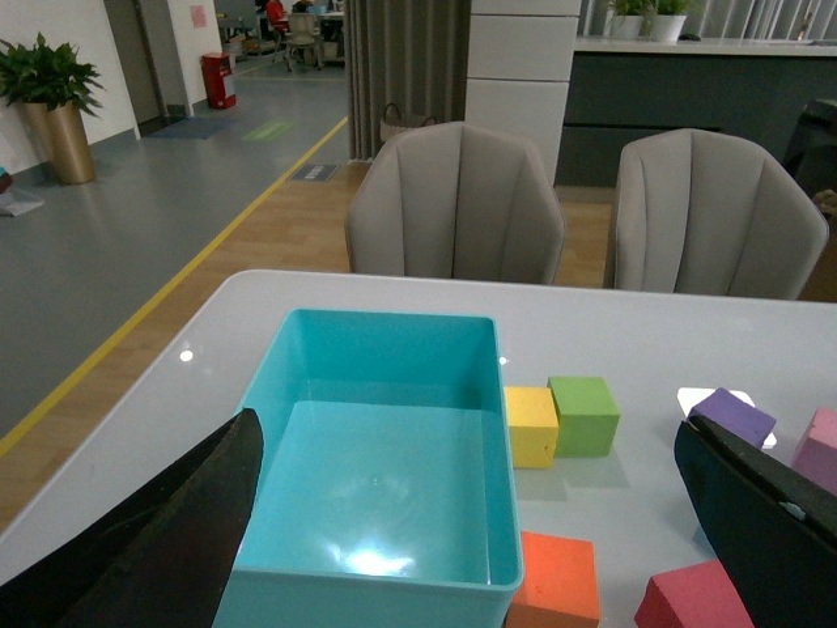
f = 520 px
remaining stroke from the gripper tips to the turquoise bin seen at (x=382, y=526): 24.4cm.
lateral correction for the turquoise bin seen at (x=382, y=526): Left.
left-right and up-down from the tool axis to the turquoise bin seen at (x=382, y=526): 4.1cm to the left; 33.4cm down.
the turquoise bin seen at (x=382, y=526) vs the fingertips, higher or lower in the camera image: Lower.
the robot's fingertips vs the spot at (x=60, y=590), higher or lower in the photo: Higher.
